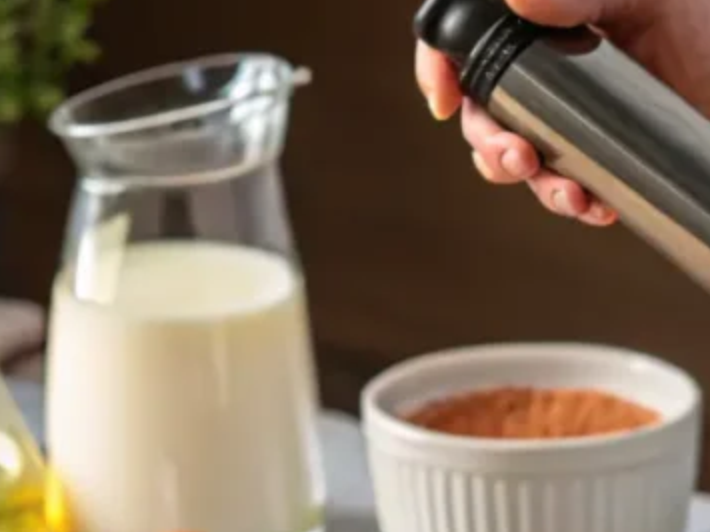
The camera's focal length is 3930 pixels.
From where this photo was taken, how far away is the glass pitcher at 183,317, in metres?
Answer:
About 1.483 metres.
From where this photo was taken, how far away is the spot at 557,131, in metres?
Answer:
About 1.243 metres.
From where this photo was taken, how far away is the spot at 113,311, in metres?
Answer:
About 1.483 metres.
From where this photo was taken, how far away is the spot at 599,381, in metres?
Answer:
About 1.513 metres.
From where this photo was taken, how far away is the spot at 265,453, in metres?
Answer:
About 1.502 metres.
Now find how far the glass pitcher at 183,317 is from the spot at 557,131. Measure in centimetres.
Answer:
Roughly 28.6 centimetres.
